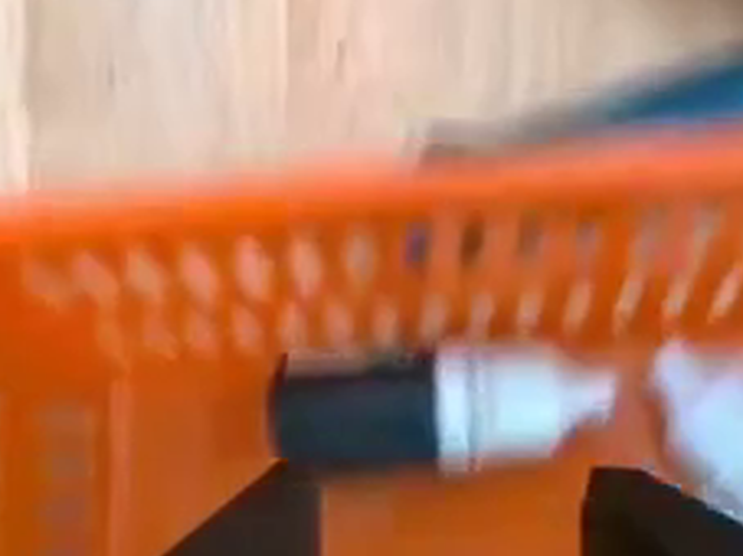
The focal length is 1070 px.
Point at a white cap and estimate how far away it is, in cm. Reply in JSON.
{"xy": [518, 397], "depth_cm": 15.1}
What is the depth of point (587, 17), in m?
0.178
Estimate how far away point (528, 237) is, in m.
0.129
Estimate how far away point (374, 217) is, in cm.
12.3
